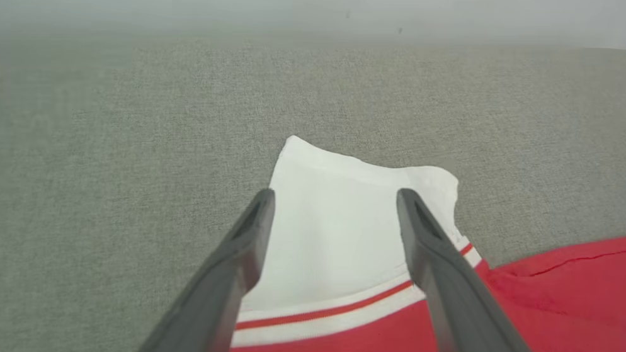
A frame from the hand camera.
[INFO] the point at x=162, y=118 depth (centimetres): 21.3
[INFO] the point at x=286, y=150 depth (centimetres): 20.6
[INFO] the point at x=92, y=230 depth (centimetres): 17.5
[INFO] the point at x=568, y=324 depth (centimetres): 18.2
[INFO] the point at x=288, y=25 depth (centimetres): 41.6
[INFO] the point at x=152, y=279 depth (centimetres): 16.8
